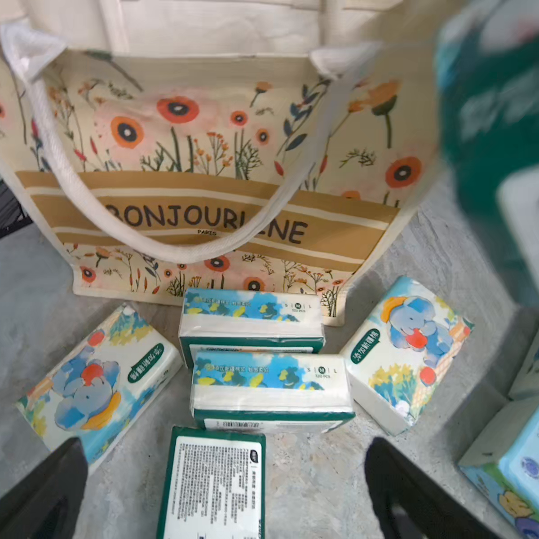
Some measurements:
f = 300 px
If the camera pans left, will the white-blue floral pack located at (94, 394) drift toward the middle of the frame?
Options: yes | no
yes

Within the frame, could more equal-width items be lined up side by side to the left of the white-blue floral pack than to its right?
Options: yes | no
no

